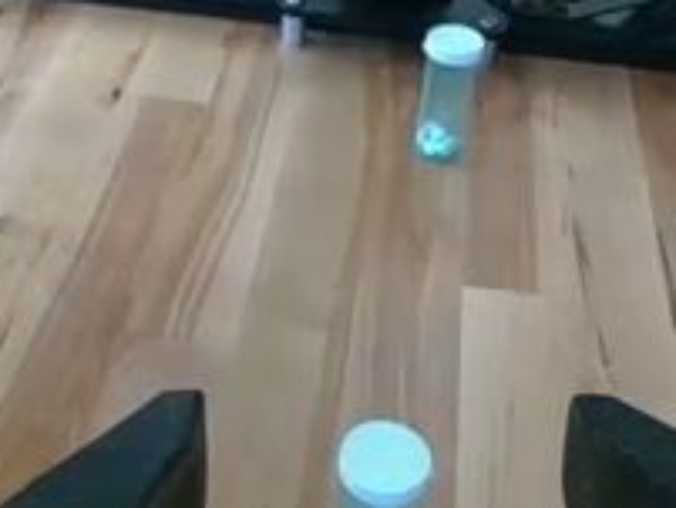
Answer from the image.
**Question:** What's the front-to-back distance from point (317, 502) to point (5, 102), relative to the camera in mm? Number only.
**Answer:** 166

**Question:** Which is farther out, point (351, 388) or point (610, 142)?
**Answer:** point (610, 142)

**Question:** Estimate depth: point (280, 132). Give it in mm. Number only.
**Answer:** 537

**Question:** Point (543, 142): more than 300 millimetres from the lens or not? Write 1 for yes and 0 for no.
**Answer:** 1

